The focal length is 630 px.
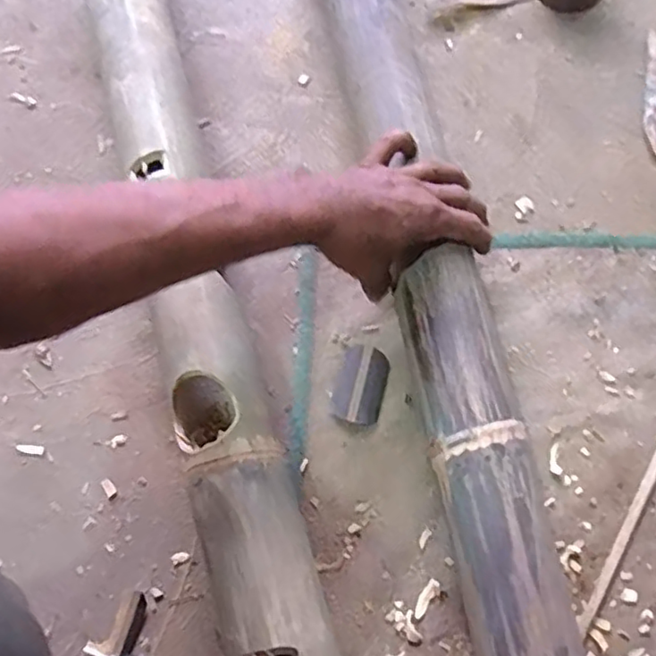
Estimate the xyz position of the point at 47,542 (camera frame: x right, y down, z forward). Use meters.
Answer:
(-0.223, 0.173, 0.506)

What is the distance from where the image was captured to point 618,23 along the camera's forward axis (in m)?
0.68

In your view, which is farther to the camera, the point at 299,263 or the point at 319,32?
the point at 319,32

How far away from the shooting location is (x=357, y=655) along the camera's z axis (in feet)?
1.52

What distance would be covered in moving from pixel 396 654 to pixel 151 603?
19.3cm

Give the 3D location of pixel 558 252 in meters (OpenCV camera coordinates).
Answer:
(0.214, -0.069, 0.585)

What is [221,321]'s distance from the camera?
49.2cm

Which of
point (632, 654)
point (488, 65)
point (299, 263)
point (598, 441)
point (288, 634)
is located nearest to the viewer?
point (288, 634)

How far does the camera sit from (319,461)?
0.52 m

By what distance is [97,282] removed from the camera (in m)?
0.35

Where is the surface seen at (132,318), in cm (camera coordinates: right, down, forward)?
(-17.4, -0.7, 57.6)

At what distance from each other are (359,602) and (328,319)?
0.24m

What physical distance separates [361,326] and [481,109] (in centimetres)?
26.5

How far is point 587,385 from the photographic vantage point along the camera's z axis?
537 mm

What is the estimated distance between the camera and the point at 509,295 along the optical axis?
0.57m

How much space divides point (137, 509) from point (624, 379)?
16.78 inches

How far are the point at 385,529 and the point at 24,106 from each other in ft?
1.76

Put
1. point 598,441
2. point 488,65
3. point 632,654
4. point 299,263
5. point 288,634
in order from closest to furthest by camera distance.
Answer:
1. point 288,634
2. point 632,654
3. point 598,441
4. point 299,263
5. point 488,65

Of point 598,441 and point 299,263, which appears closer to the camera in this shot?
point 598,441

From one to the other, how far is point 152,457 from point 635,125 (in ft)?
1.83

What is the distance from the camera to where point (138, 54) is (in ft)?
1.91

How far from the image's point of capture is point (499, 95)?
0.66 metres
